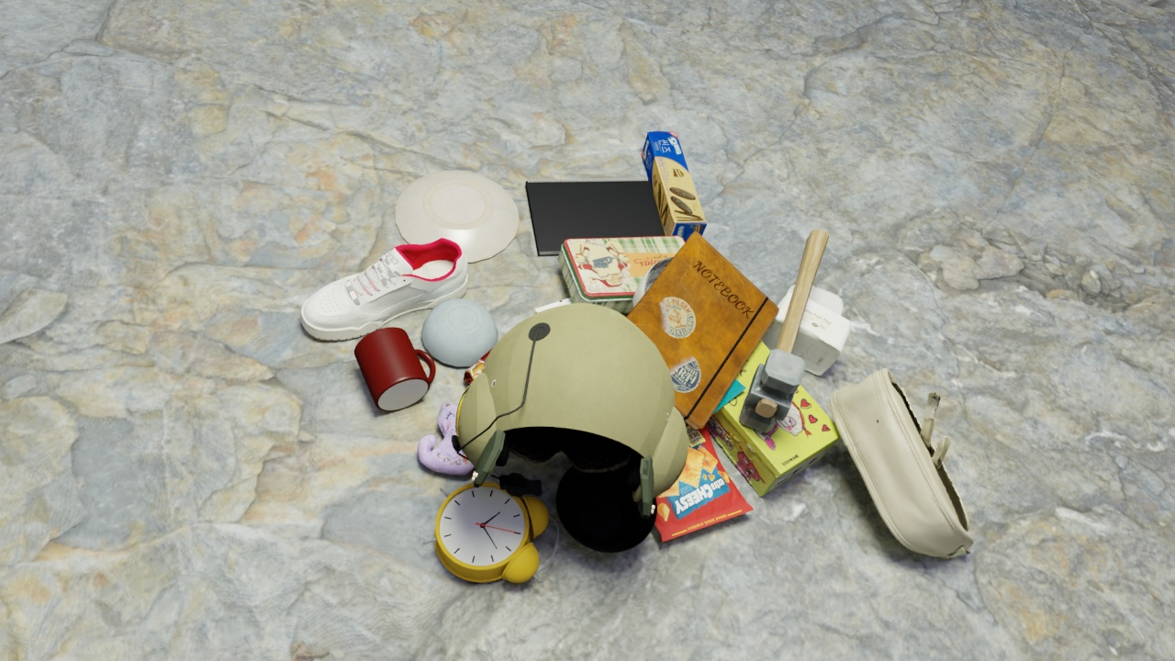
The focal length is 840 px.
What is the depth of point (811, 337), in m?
1.178
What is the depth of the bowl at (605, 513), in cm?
103.3
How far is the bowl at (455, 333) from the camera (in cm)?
115.5
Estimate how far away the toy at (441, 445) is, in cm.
106.6
